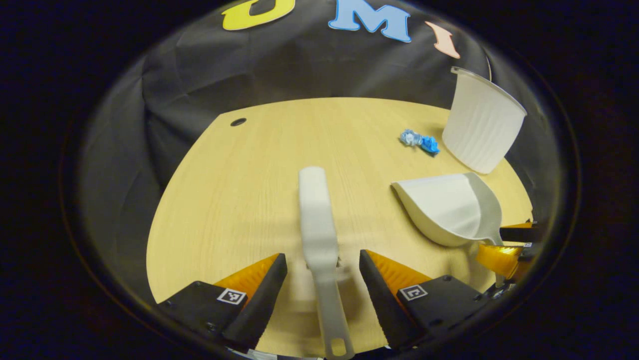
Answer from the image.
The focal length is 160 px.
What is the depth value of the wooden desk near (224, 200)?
243 mm

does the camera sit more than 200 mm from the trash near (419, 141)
Yes

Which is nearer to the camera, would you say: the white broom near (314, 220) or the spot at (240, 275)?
The spot at (240, 275)

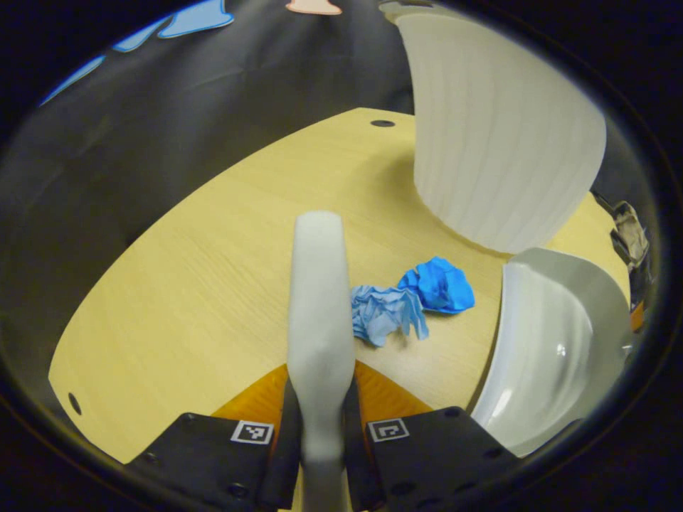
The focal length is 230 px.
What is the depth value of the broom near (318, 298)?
124 mm

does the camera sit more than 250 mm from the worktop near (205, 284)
No

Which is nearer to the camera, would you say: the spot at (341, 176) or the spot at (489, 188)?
The spot at (489, 188)

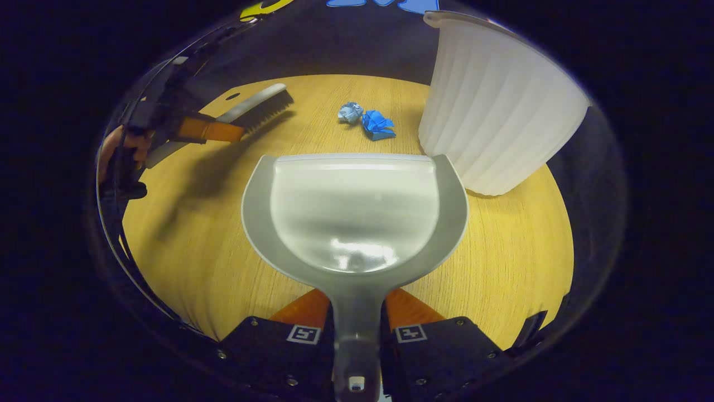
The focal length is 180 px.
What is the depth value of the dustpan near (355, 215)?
167 mm

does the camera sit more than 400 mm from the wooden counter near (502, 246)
No

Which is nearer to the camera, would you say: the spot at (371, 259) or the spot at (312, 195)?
The spot at (371, 259)

